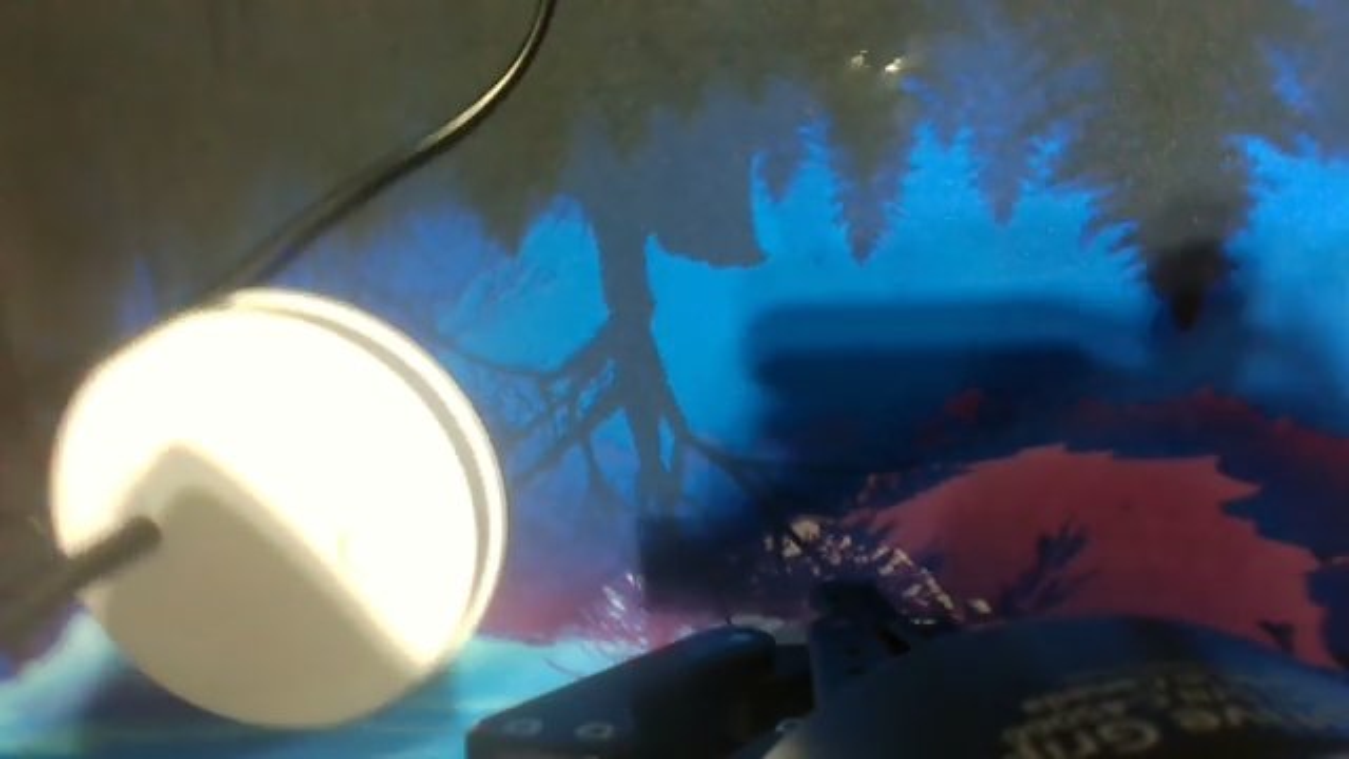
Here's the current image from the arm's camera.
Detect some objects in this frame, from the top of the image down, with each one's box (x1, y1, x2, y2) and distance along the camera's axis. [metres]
- black cable: [0, 0, 556, 641]; 0.290 m
- white round lamp base: [51, 289, 506, 727]; 0.285 m

